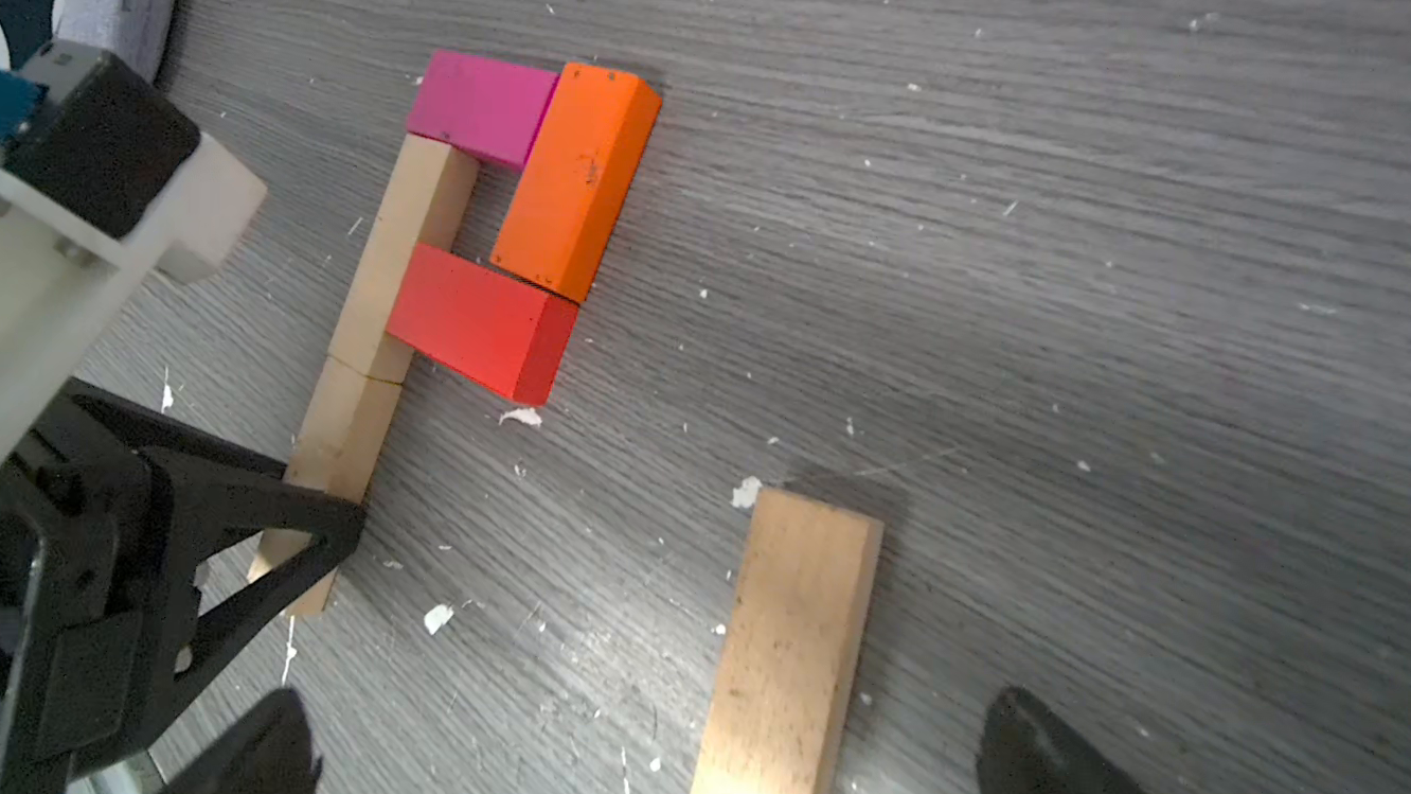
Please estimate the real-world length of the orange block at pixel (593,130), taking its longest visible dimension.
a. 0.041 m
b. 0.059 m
b.
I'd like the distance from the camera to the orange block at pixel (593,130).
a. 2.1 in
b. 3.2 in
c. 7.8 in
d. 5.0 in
c.
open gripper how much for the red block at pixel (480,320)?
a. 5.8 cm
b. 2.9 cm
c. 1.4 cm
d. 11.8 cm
b.
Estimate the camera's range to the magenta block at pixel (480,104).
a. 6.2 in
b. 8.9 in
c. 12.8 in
b.
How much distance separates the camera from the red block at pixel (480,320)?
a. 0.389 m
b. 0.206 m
b.
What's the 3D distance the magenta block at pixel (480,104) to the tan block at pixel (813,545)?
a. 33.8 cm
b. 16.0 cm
b.
